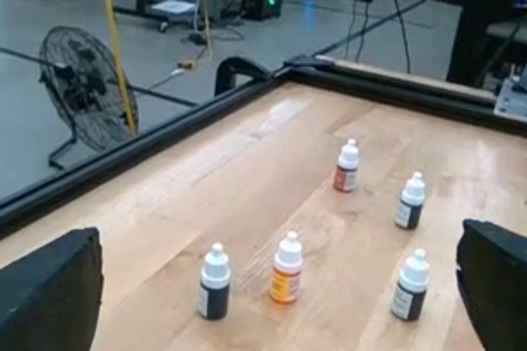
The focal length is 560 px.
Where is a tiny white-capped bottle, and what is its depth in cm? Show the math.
Pixel: (413, 197)
Opposite edges: (405, 228), (419, 172)
Apparent size = sqrt((419 - 405)^2 + (228 - 172)^2) = 58 px
Actual size: about 4.9 cm
Depth = focal length * actual size / apparent size = 560 * 4.9 / 58 = 47.3 cm
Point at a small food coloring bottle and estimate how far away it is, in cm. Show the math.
Pixel: (286, 257)
Opposite edges: (282, 302), (291, 231)
Apparent size = sqrt((291 - 282)^2 + (302 - 231)^2) = 72 px
Actual size: about 4.8 cm
Depth = focal length * actual size / apparent size = 560 * 4.8 / 72 = 37.3 cm
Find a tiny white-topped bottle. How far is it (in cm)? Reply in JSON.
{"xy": [348, 158], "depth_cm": 51.5}
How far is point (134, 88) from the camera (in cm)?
288.8
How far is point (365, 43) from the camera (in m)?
3.275
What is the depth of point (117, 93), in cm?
208.1
